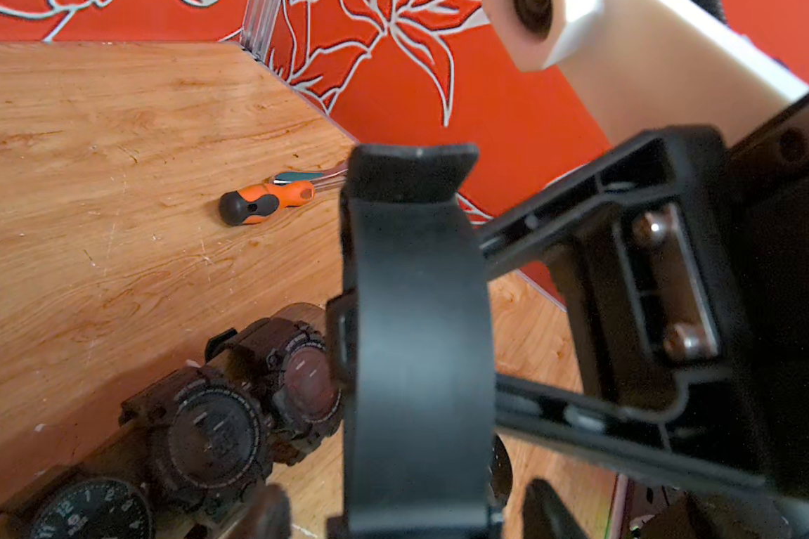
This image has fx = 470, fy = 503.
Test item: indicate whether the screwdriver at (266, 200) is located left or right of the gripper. left
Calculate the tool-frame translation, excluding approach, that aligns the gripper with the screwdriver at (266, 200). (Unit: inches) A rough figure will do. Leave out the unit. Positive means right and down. -5, 3
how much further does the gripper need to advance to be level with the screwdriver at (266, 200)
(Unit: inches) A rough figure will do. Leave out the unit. 13
